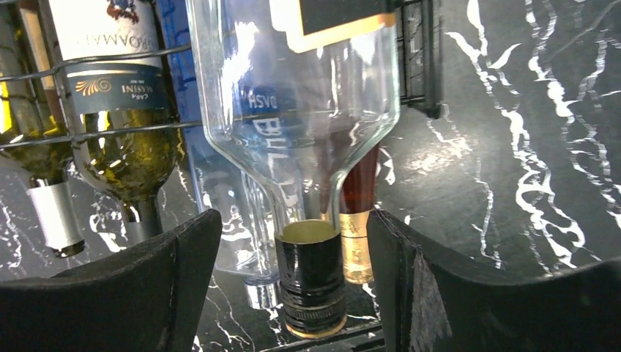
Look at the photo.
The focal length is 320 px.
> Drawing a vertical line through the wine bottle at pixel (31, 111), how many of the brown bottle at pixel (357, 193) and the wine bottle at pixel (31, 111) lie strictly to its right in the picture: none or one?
one
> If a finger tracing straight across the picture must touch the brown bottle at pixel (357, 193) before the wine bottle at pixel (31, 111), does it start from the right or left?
right
